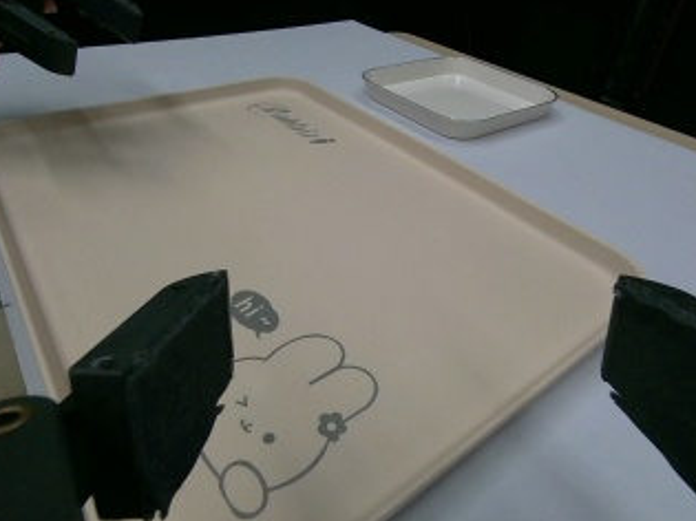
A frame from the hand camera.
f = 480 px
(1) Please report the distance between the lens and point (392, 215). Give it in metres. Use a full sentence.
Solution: Point (392, 215) has a depth from the camera of 0.301 m.
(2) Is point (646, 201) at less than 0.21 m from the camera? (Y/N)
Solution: N
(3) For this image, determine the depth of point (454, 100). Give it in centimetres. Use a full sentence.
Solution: The camera sees point (454, 100) at a depth of 47.2 cm.
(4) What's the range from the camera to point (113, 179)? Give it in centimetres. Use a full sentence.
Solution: Measured from the camera, point (113, 179) is 32.3 cm away.
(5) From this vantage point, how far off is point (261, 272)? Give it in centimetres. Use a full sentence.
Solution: From the lens, point (261, 272) is about 25.5 cm away.
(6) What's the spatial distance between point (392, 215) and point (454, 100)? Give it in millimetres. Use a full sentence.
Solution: Measured in 3D, the distance from point (392, 215) to point (454, 100) is 229 mm.
